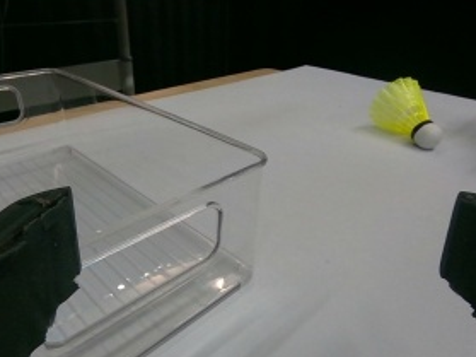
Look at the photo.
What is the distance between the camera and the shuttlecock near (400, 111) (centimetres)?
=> 40.8 cm
